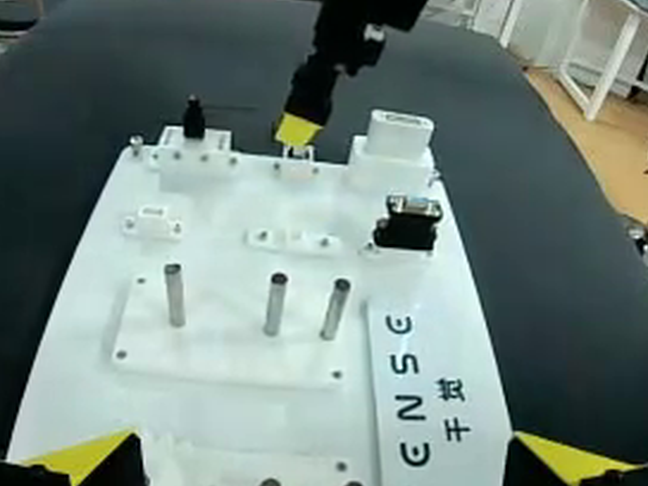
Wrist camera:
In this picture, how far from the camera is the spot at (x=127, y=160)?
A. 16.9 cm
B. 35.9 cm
B
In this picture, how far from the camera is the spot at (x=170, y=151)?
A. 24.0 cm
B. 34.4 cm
B
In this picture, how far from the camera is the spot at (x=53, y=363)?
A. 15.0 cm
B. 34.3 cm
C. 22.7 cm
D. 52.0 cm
C
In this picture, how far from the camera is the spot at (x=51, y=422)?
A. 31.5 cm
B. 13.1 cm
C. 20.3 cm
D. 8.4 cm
C
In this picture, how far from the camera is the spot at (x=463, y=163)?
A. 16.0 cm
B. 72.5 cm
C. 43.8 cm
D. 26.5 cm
C
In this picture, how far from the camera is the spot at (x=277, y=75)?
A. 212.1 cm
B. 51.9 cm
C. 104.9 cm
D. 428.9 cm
B
